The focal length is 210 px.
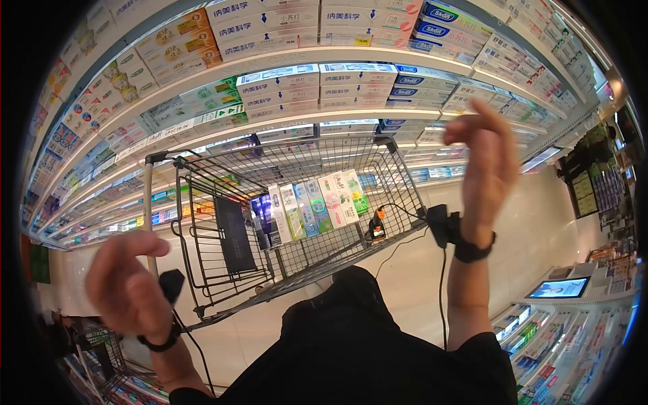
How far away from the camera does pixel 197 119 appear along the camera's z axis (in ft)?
1.661

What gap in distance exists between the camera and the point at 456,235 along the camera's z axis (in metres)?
0.234

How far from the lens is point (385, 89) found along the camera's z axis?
54.3 centimetres

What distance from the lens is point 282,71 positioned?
43.8 centimetres

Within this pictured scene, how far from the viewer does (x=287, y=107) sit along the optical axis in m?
0.554

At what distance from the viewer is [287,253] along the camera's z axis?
0.879m

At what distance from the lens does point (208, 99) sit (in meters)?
0.468

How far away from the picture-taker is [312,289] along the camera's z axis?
1.192 meters

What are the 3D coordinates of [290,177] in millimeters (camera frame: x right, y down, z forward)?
(-181, -135, 849)

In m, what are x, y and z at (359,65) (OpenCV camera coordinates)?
(0.068, -0.388, 0.459)

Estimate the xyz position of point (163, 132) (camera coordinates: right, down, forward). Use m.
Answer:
(-0.575, -0.261, 0.489)

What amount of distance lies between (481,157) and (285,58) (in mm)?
433

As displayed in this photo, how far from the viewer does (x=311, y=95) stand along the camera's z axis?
529mm

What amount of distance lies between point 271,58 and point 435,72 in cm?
48.8

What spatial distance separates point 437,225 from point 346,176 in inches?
24.53
